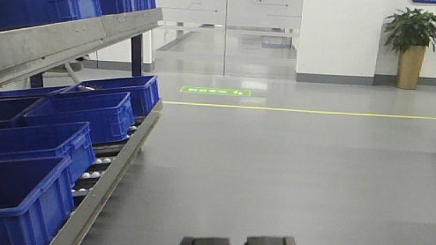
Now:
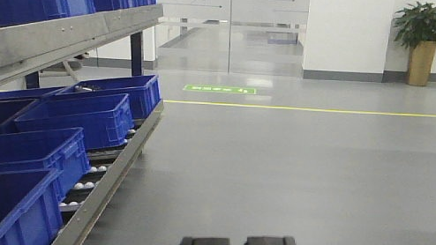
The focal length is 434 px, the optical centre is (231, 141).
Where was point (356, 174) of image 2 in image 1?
[345, 170]
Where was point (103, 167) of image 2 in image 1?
[108, 159]
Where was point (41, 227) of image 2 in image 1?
[57, 208]
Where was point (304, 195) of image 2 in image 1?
[296, 189]
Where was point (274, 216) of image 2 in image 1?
[267, 208]
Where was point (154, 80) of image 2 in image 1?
[154, 80]
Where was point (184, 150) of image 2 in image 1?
[182, 148]
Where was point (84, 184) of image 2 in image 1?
[91, 174]
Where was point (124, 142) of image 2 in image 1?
[127, 137]
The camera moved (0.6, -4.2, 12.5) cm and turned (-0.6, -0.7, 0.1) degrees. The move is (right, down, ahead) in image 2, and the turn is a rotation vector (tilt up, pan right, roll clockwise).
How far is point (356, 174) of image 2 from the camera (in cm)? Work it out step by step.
Same point in image 1: (345, 170)
Lens distortion: small
With the camera's turn undone = (345, 170) rotated by (0.6, 0.7, -0.1) degrees = (351, 165)
Disparity in y = 165 - 174 = -9 px, too small to triangulate
Estimated depth ≈ 256.0 cm
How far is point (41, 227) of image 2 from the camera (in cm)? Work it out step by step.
Same point in image 1: (57, 208)
Lens distortion: small
With the camera's turn undone = (57, 208) rotated by (0.6, 0.7, -0.1) degrees = (64, 203)
Disparity in y = 203 - 227 = -24 px
Pixels from centre = 203 - 141 = 62 px
Depth = (focal length × move down - pixels from centre × move ahead) / disparity = (434 × (-4.2) - 62 × 12.5) / (-24) = (-1822.8 - 775) / (-24) = -2597.8 / (-24) = 108.2 cm
